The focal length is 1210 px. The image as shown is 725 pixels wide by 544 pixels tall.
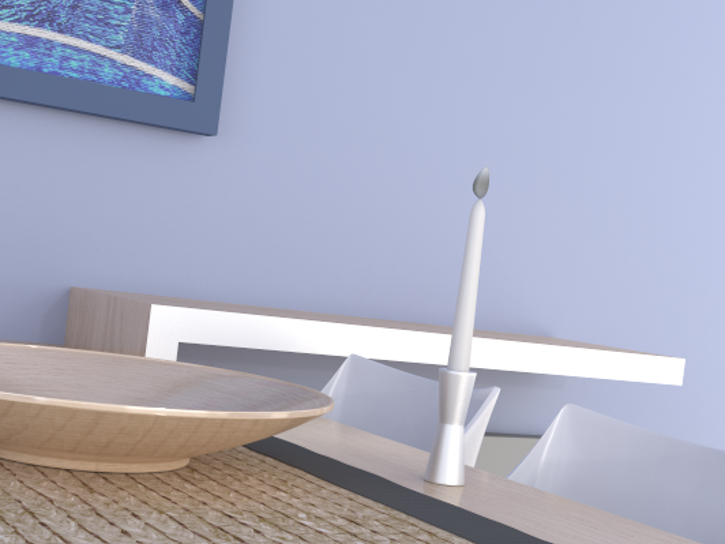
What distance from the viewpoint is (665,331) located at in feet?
11.0

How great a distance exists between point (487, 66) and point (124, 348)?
4.19 ft

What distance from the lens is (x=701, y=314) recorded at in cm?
343

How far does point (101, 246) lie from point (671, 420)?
5.66 ft

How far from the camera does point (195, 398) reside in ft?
4.47

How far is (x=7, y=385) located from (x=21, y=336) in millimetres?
1155

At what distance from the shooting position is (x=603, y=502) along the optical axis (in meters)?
1.62

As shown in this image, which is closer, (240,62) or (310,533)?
(310,533)

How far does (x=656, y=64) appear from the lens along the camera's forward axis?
3286 millimetres

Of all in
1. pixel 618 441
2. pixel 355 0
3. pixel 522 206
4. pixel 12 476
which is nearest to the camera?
pixel 12 476

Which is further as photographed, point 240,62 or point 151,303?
point 240,62

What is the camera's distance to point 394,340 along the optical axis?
2.36m

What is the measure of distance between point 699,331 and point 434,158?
102 cm

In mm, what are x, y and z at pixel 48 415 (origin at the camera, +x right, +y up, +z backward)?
(-255, -116, -972)

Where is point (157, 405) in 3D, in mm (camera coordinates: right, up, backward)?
(-231, -150, -1350)

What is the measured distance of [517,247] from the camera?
3.08 meters

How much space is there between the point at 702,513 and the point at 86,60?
1.51 metres

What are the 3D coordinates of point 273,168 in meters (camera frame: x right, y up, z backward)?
(-0.20, 0.23, -2.71)

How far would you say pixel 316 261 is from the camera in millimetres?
2783

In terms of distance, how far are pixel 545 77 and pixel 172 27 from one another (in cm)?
104

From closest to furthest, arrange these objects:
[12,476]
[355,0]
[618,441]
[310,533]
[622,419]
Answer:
1. [310,533]
2. [12,476]
3. [618,441]
4. [355,0]
5. [622,419]

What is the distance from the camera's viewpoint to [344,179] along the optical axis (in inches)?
111

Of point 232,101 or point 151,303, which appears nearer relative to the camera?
point 151,303
